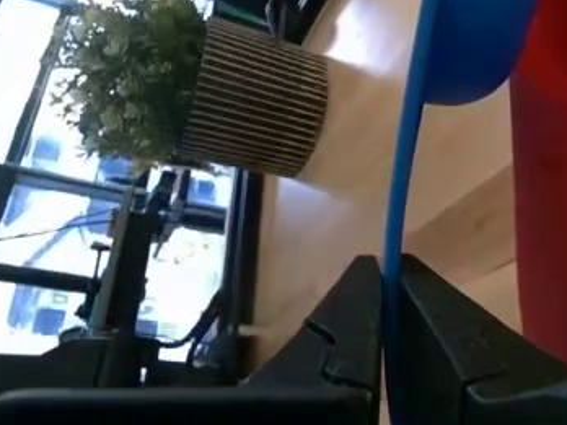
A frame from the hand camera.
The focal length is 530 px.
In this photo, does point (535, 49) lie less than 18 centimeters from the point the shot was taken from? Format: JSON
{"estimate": true}
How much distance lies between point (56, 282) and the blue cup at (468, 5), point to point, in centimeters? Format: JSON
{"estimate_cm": 145.3}
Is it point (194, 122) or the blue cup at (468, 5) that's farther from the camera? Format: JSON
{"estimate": "point (194, 122)"}
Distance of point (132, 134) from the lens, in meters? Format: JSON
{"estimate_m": 0.437}
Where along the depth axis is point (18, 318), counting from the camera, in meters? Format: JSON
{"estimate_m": 3.201}
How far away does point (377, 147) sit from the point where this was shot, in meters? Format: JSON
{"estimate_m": 0.362}
